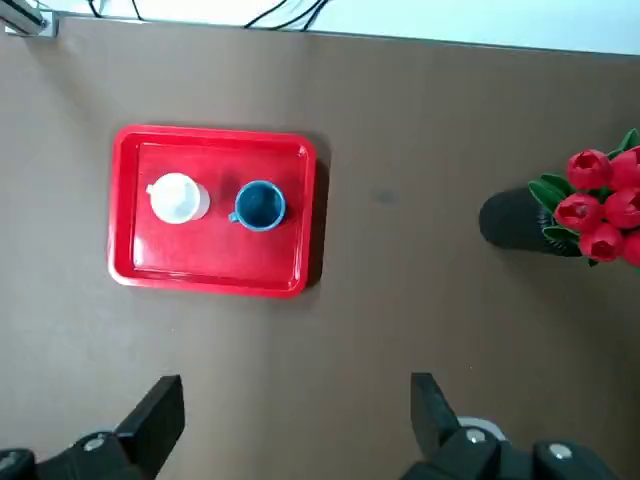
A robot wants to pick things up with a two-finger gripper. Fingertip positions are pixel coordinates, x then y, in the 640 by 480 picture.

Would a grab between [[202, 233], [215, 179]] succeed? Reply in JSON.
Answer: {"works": false, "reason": "slips"}

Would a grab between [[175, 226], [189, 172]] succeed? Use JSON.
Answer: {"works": true}

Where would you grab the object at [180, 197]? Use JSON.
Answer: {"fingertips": [[177, 227], [186, 171]]}

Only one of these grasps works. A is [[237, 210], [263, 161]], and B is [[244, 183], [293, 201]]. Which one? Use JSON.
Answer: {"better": "B", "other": "finger_hits_object"}

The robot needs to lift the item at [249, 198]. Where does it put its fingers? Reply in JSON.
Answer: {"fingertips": [[256, 234], [271, 179]]}

